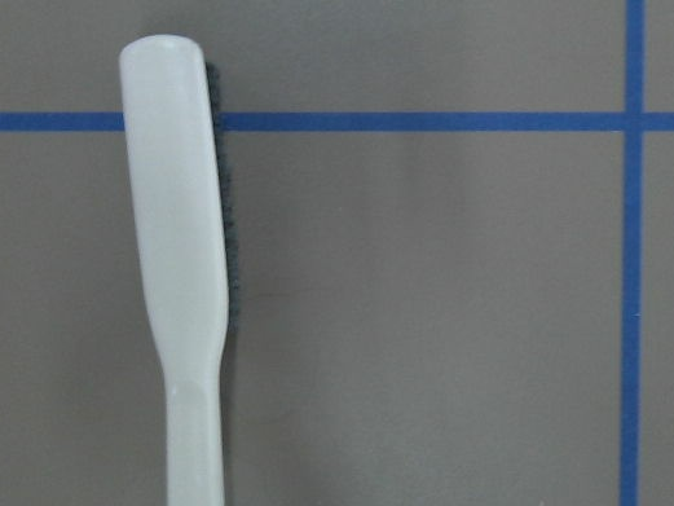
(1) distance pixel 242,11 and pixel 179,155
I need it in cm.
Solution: Around 9.0 cm, point to point.
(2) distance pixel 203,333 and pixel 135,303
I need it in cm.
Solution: Around 5.5 cm, point to point.
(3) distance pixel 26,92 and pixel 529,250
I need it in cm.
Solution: Around 28.0 cm, point to point.
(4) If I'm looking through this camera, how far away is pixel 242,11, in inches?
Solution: 12.4 in.
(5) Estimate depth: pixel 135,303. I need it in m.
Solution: Pixel 135,303 sits about 0.319 m away.
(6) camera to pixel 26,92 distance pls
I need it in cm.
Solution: I'd say 31.6 cm.
